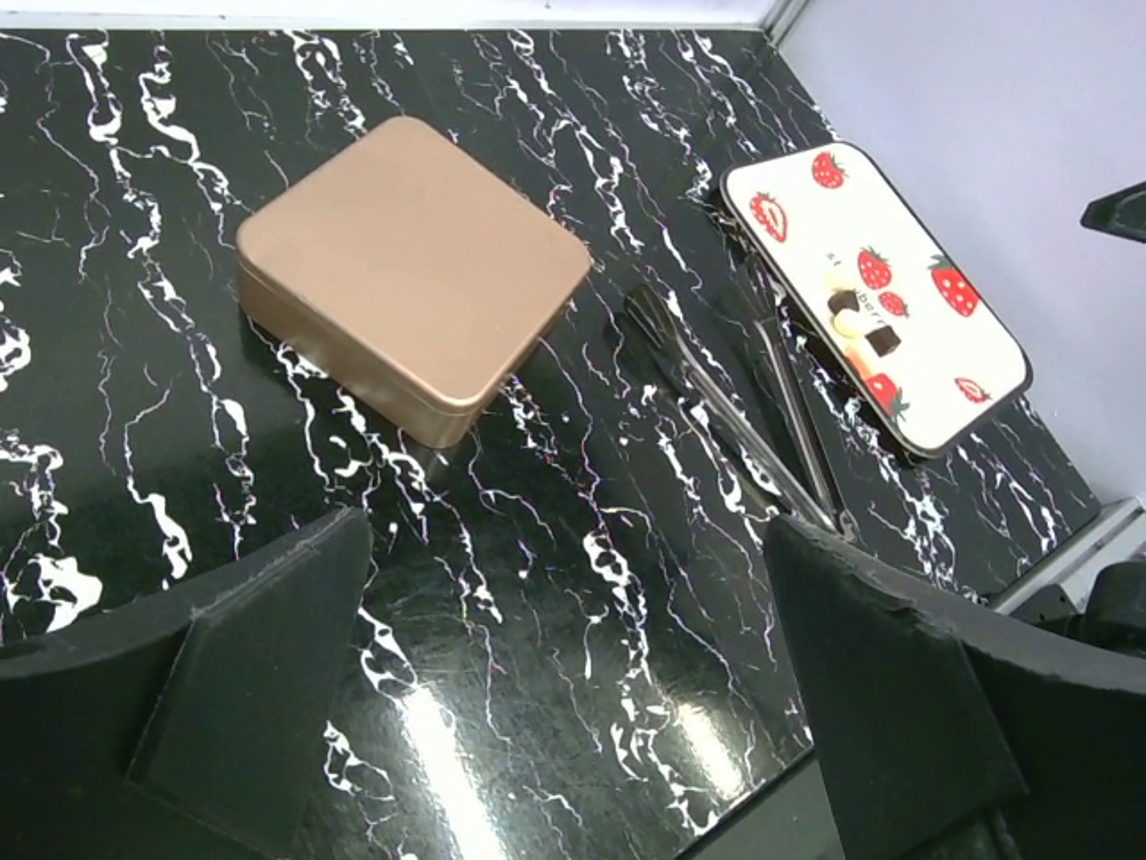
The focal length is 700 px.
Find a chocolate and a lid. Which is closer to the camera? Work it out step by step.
Chocolate: at (881, 339), depth ≈ 69.1 cm
Lid: at (403, 242), depth ≈ 45.9 cm
Compare the depths: 45.9 < 69.1
Closer to the camera: lid
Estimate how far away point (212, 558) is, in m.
0.400
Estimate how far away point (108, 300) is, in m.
0.440
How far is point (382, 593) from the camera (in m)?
0.427
